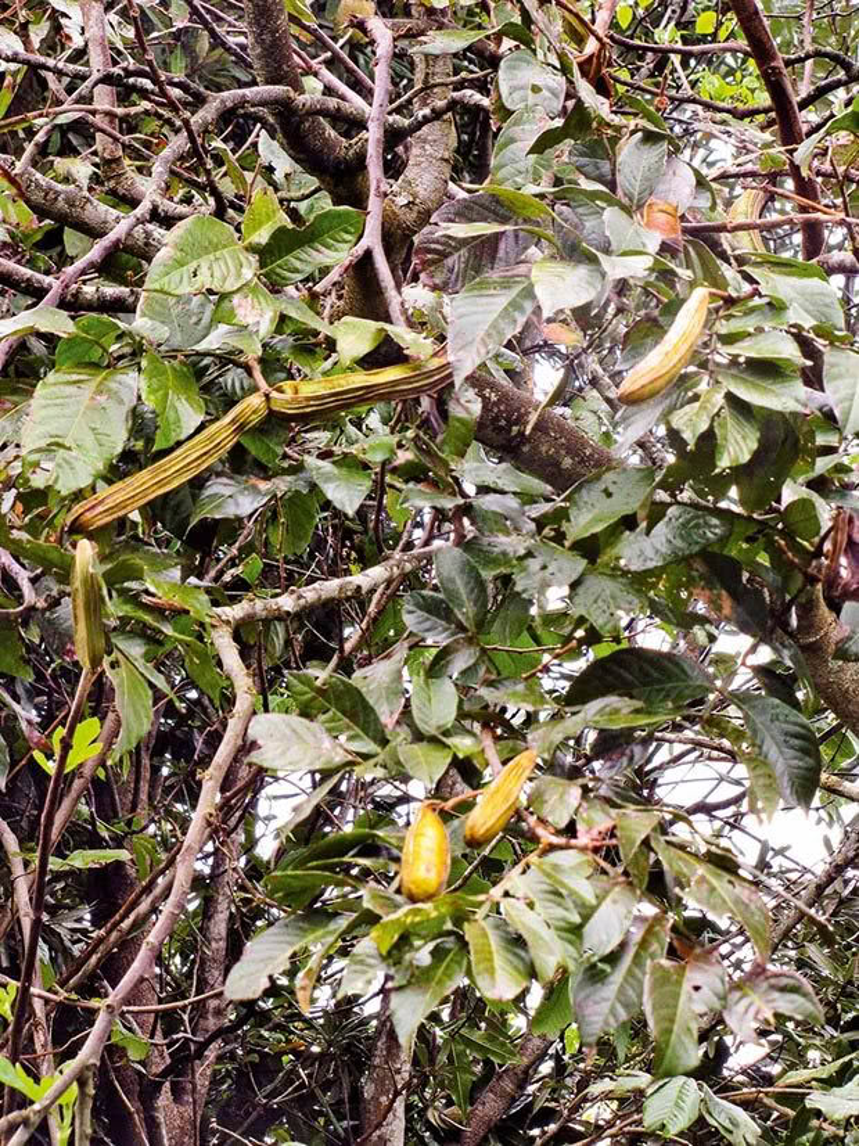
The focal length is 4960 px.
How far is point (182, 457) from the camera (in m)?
3.247
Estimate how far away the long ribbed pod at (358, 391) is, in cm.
328.0
